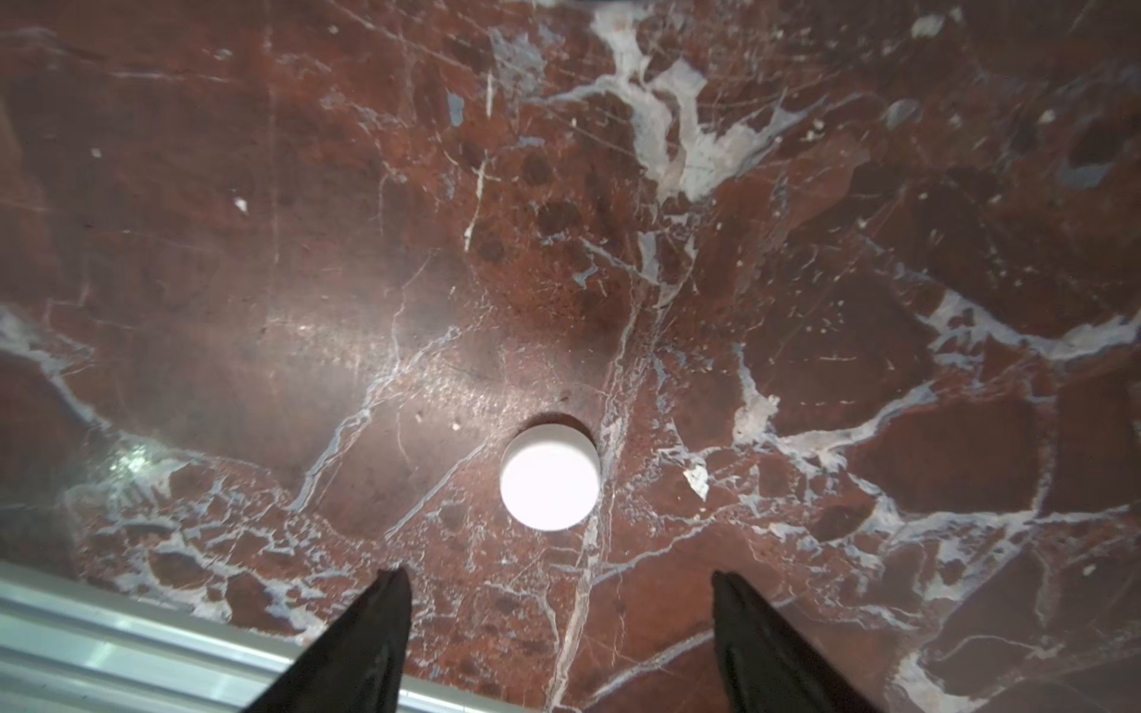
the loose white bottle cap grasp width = 3.9cm
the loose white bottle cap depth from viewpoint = 15.4cm
